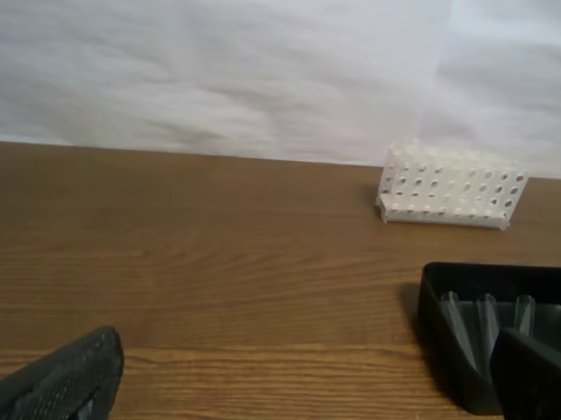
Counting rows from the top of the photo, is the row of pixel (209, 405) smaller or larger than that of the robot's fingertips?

The row number is larger for pixel (209, 405).

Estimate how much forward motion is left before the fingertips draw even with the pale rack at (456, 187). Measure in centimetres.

The along-axis distance from the fingertips to the pale rack at (456, 187) works out to 38.4cm.

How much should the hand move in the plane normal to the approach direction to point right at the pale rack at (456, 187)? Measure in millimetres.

In the gripper frame, pointing the fingers straight at the pale rack at (456, 187) calls for a shift of 184mm to the right and 114mm down.

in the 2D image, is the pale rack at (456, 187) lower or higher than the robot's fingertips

In the 2D image, the pale rack at (456, 187) appears higher than the robot's fingertips.

